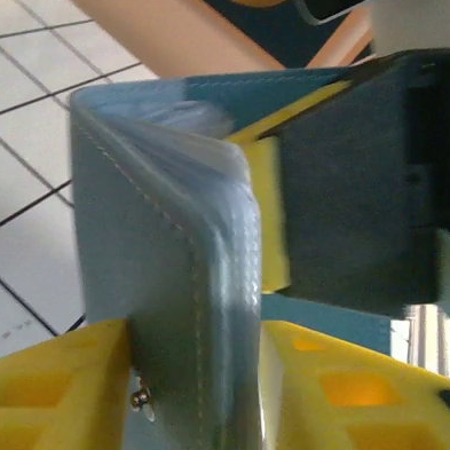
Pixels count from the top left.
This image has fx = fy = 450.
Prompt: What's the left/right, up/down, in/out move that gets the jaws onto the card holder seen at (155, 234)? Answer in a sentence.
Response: Relative to the gripper's fingertips, the card holder seen at (155, 234) is positioned 0.007 m to the left, 0.031 m up and 0.006 m back.

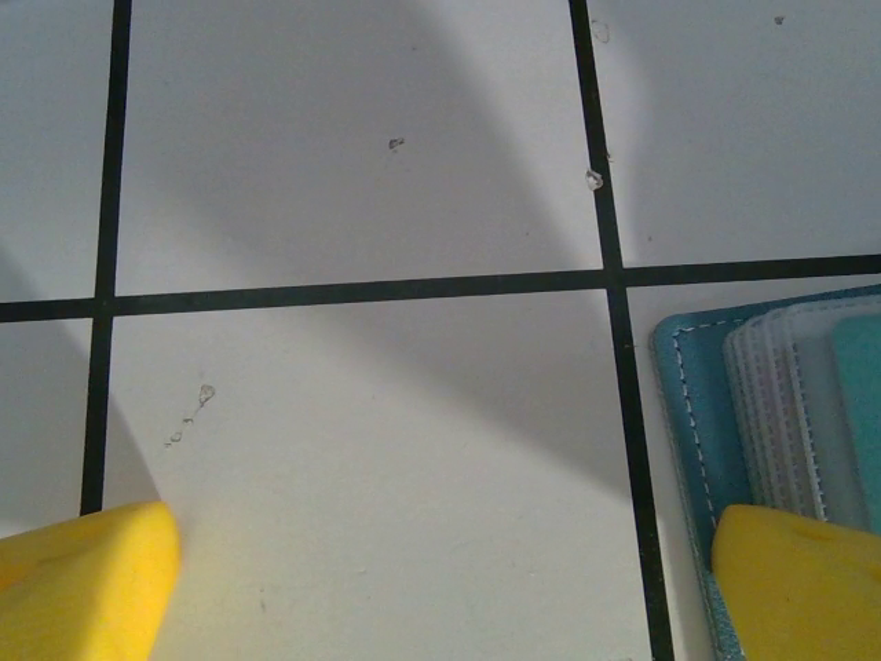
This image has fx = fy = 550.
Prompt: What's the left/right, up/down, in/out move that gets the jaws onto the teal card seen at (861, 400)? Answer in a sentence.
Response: Relative to the gripper's fingertips, the teal card seen at (861, 400) is positioned 0.068 m to the right, 0.023 m up and 0.006 m forward.

